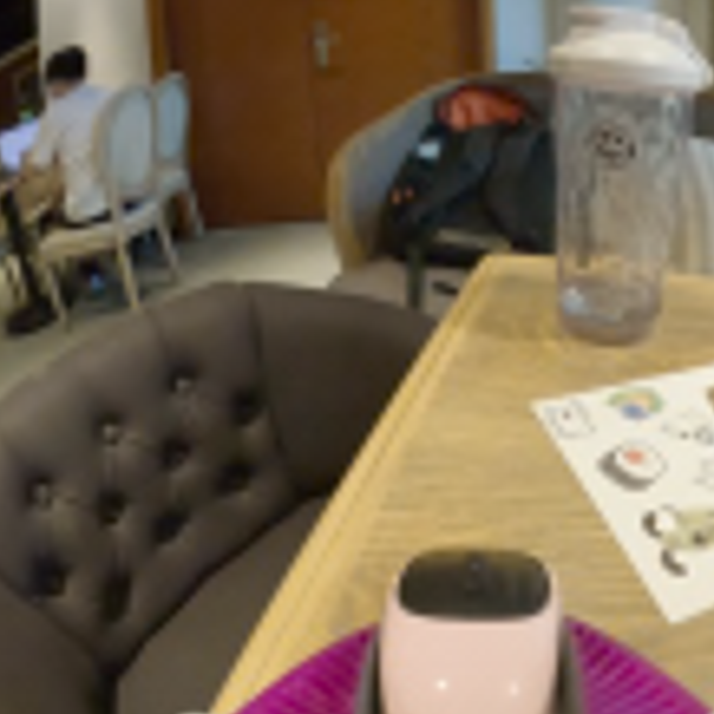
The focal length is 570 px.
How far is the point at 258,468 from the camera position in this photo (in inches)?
24.59

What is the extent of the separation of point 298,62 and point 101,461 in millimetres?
2810

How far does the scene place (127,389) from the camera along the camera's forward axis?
537 mm

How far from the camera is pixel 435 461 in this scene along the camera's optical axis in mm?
284

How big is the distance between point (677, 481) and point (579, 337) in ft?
0.46

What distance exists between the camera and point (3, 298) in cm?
298.3

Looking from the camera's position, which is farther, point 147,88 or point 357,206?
point 147,88

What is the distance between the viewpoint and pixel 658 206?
29.8 cm

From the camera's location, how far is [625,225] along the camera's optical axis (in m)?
0.31

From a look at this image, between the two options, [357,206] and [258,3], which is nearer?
[357,206]

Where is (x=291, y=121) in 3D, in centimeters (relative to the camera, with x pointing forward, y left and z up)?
(294.5, 39.7, 128.8)

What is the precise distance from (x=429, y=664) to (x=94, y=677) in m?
0.47

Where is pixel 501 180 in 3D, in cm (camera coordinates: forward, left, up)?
(109.1, -27.7, 36.1)

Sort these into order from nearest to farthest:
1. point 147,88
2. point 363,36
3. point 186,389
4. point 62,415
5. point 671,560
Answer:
point 671,560, point 62,415, point 186,389, point 147,88, point 363,36

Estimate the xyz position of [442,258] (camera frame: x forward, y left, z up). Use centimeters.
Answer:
(104.5, -15.3, 18.4)

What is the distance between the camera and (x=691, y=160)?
984mm

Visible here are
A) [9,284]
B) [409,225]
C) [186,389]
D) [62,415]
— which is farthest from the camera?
[9,284]

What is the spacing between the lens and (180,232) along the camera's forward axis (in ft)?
10.85

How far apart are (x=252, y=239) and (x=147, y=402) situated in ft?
8.77

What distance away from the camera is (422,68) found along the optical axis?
8.620 feet

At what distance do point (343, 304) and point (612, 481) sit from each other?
415mm

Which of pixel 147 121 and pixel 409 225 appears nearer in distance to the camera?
pixel 409 225

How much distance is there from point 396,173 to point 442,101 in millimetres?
299
